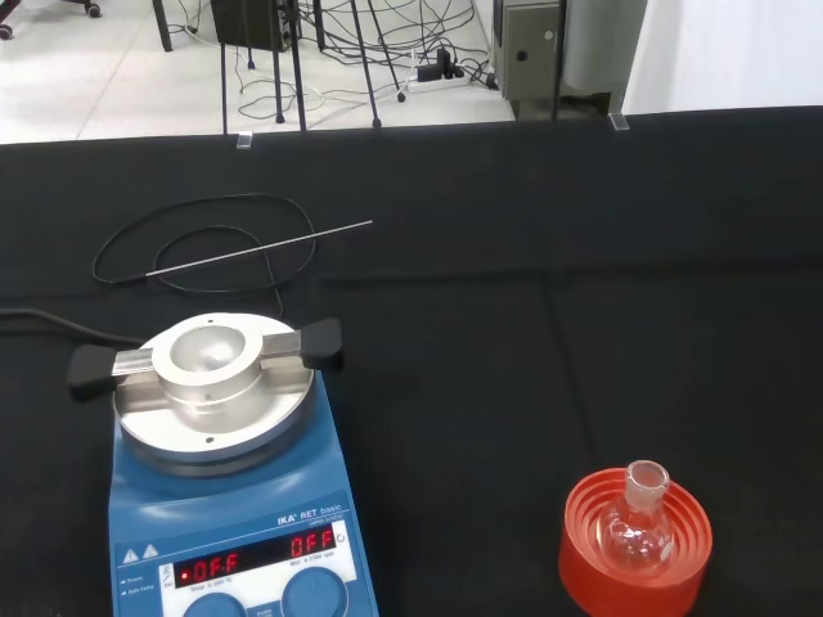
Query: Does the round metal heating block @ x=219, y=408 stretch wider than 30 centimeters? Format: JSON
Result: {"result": false}
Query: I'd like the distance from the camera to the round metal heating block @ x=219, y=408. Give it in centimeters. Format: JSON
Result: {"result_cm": 53.6}
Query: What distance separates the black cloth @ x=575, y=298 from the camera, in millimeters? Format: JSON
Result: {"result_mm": 774}
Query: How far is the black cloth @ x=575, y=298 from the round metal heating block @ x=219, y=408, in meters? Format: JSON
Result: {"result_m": 0.384}
